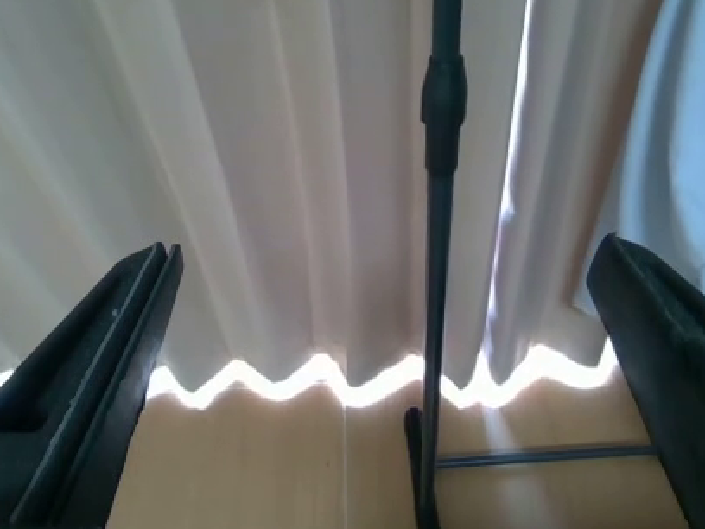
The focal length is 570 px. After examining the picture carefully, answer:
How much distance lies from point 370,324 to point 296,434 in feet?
0.95

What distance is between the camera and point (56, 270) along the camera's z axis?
880 millimetres

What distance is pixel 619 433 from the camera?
104.6cm

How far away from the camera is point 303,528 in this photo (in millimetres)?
986

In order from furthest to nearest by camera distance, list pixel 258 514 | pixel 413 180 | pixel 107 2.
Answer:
pixel 258 514, pixel 413 180, pixel 107 2

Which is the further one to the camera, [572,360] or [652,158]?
[572,360]

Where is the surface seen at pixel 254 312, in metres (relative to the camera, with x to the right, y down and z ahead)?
(-0.172, 0.084, 0.996)

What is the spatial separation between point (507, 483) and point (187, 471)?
605 mm

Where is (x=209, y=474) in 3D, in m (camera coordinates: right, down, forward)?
(-0.274, 0.405, 1.068)

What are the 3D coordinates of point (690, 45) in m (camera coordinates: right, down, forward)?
(0.340, -0.220, 0.574)

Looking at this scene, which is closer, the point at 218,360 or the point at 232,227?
the point at 232,227

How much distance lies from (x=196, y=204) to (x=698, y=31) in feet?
2.11

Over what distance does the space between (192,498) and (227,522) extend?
0.09m

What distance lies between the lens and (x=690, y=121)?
0.58m

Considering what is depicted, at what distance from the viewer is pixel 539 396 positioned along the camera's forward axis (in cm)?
111.3

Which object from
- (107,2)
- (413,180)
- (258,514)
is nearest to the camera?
(107,2)

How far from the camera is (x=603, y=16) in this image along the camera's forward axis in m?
0.62

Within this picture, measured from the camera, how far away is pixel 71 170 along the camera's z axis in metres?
0.74

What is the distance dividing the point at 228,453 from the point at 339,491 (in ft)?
0.77

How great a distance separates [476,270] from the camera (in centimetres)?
88.5

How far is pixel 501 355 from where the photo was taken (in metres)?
1.06

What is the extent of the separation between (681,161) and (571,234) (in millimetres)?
267

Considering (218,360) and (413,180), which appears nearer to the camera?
(413,180)
